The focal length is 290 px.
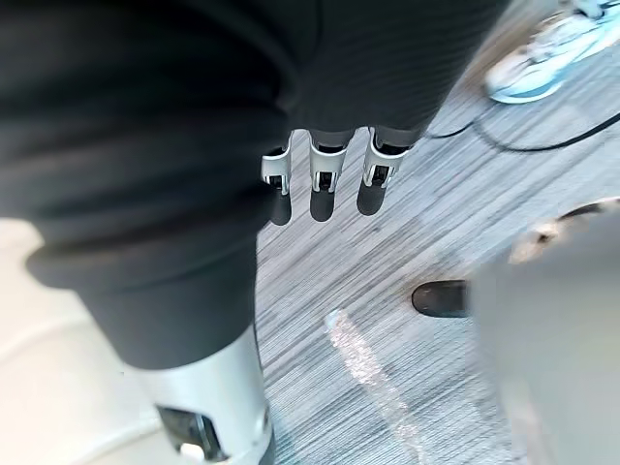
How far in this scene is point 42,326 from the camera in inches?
16.24

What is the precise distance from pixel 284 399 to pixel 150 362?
645 millimetres

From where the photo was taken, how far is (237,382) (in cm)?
7.2

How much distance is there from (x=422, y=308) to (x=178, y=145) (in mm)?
562

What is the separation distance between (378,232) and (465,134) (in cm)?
24.5

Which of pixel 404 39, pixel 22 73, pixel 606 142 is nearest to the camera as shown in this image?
pixel 22 73

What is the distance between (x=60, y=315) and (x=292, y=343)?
16.08 inches

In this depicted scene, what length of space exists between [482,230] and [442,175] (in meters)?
0.125

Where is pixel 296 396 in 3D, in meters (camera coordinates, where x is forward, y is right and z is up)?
(0.618, -0.012, -0.321)

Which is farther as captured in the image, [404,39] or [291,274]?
[291,274]

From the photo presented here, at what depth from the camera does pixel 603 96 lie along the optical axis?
0.486 meters

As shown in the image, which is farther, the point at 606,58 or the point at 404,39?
the point at 606,58

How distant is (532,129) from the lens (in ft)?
1.708

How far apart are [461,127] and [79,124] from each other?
653mm

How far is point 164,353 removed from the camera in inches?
2.37

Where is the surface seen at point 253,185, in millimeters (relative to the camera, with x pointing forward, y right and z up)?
(63, -11, 13)

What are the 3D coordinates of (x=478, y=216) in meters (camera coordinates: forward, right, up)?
(0.534, 0.319, 0.050)

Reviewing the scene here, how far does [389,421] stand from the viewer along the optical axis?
548 mm

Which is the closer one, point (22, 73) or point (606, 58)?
point (22, 73)

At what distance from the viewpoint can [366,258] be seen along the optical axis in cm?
59.9

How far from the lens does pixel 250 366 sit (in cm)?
7.5

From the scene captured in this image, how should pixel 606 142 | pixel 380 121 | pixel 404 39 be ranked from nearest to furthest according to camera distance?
1. pixel 404 39
2. pixel 380 121
3. pixel 606 142

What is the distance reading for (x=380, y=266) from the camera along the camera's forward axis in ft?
1.926
